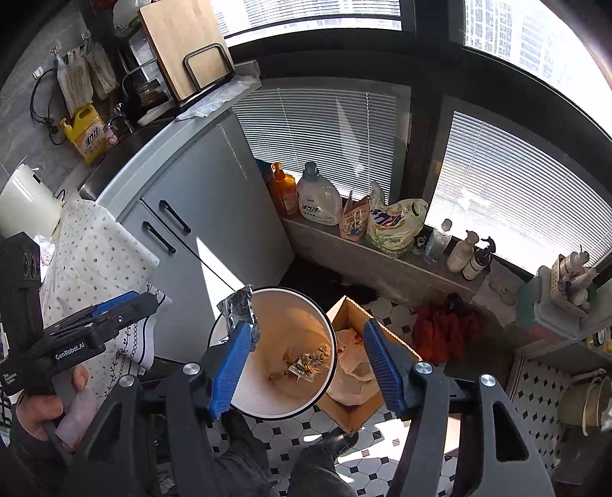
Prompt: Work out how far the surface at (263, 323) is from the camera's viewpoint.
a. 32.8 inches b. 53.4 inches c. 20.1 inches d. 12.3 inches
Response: c

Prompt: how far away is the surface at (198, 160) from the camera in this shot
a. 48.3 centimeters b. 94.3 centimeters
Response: a

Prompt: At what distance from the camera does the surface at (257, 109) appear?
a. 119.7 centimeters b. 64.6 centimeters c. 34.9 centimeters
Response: b

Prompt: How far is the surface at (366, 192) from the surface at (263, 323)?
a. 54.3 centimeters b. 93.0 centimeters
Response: a

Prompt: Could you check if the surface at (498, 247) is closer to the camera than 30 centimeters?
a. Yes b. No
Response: b

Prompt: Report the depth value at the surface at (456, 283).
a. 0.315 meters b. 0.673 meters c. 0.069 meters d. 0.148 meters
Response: b

